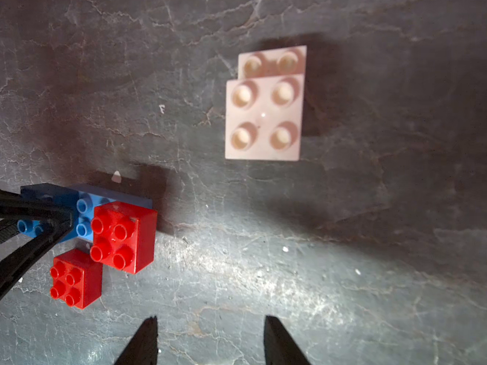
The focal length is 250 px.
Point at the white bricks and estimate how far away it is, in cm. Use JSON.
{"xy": [265, 115], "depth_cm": 10.3}
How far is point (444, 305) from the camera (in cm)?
12.2
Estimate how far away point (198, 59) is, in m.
0.149
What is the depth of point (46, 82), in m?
0.195
